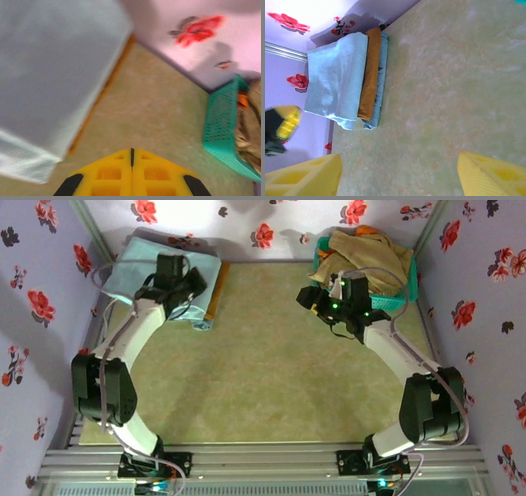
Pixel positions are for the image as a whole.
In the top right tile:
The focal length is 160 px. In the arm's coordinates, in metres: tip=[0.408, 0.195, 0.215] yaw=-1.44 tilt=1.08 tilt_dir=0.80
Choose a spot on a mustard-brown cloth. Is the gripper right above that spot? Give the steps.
Mustard-brown cloth: at (370, 73)
Spot straight below the gripper: (509, 152)
Gap right in the picture ≈ -0.272 m
Gap up in the picture ≈ 0.212 m
Picture right, in the arm's axes = (cos(yaw), sin(yaw)) = (cos(-1.44), sin(-1.44)) = (0.130, -0.991)
Picture up, in the arm's axes = (-sin(yaw), cos(yaw)) = (0.991, 0.130)
Move = gap right × picture right + gap up × picture up = -0.272 × (0.130, -0.991) + 0.212 × (0.991, 0.130) = (0.175, 0.297) m
New position = tip + move = (0.408, 0.195) + (0.175, 0.297) = (0.583, 0.492) m
Length of the move = √(0.175² + 0.297²) = 0.345 m
Lined up (within 0.02 m)? 0.345 ≥ 0.02, so no
